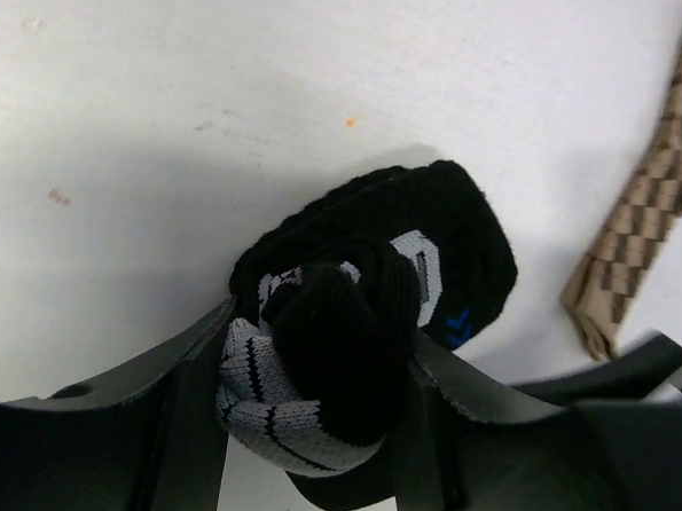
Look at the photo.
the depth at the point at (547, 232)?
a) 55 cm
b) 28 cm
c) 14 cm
b)
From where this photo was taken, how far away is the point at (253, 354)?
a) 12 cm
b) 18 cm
a)
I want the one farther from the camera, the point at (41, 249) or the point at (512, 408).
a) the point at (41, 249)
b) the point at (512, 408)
a)
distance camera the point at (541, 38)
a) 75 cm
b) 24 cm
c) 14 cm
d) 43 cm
b)
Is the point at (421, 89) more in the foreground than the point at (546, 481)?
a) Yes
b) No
b)
